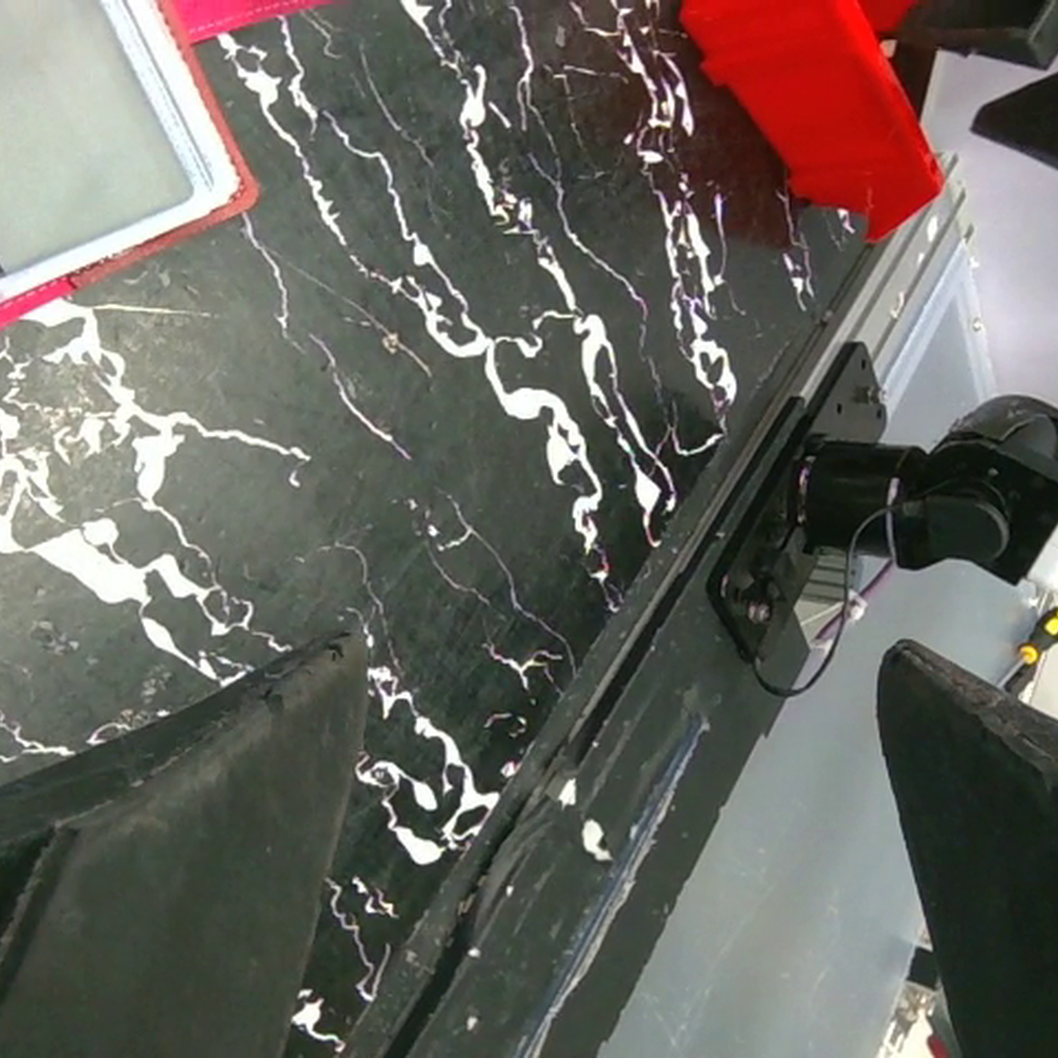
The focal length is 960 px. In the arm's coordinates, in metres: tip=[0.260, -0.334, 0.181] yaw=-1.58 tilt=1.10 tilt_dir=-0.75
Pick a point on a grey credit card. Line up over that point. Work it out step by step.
Grey credit card: at (5, 98)
Spot straight below the gripper: (114, 543)
Error right in the image ≈ -0.024 m
Error up in the image ≈ 0.102 m
Image right, in the arm's axes = (cos(yaw), sin(yaw)) = (cos(-1.58), sin(-1.58)) = (-0.009, -1.000)
Image up, in the arm's axes = (-sin(yaw), cos(yaw)) = (1.000, -0.009)
Move = error right * image right + error up * image up = -0.024 * (-0.009, -1.000) + 0.102 * (1.000, -0.009) = (0.102, 0.023) m
Target = tip + move = (0.260, -0.334) + (0.102, 0.023) = (0.362, -0.311) m
Length of the move = sqrt(0.102^2 + 0.023^2) = 0.105 m
Lined up already (within 0.02 m)? 0.105 >= 0.02, so no
